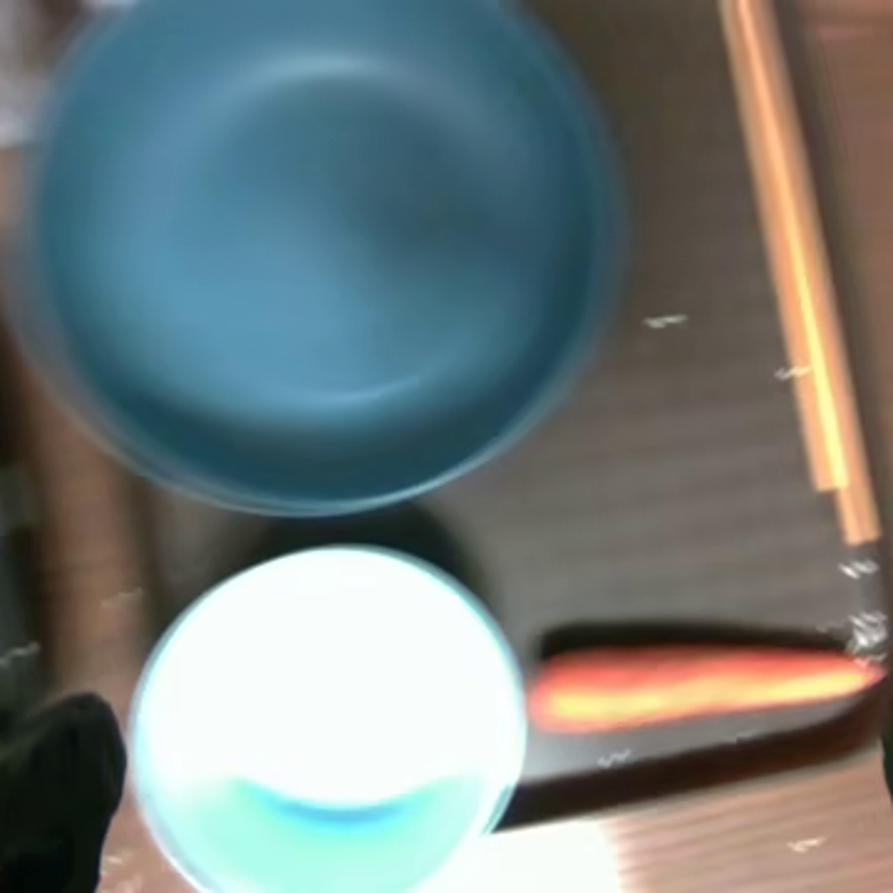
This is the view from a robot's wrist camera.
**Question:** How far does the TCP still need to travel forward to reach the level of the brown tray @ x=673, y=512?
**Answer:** approx. 0.212 metres

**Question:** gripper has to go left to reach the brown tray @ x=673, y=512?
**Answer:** no

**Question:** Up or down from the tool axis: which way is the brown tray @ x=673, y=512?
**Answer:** down

